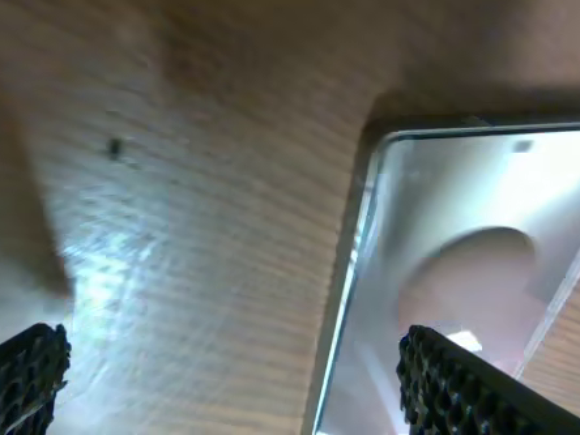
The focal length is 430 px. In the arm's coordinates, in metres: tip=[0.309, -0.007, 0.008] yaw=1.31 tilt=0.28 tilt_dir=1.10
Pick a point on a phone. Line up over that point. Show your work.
Phone: pixel (480, 265)
Going straight down, the gripper lands at: (210, 290)
Gap right in the image ≈ 0.076 m
Gap up in the image ≈ 0.002 m
Image right, in the arm's axes = (cos(yaw), sin(yaw)) = (cos(1.31), sin(1.31)) = (0.258, 0.966)
Image up, in the arm's axes = (-sin(yaw), cos(yaw)) = (-0.966, 0.258)
Move = gap right × image right + gap up × image up = 0.076 × (0.258, 0.966) + 0.002 × (-0.966, 0.258) = (0.018, 0.074) m
Goal = tip + move = (0.309, -0.007) + (0.018, 0.074) = (0.327, 0.067) m
Length of the move = √(0.018² + 0.074²) = 0.076 m
Lined up before moving (within 0.02 m)? 0.076 ≥ 0.02, so no
